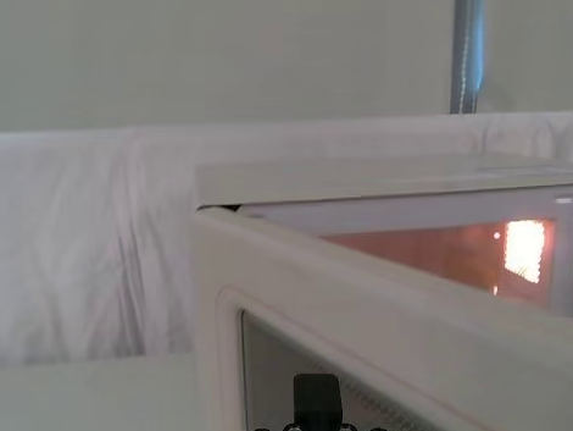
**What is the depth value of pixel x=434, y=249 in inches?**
15.0

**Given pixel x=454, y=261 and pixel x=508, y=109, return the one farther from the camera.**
pixel x=508, y=109

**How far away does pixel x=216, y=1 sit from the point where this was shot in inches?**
34.7

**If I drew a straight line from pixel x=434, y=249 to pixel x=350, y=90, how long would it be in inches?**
25.0

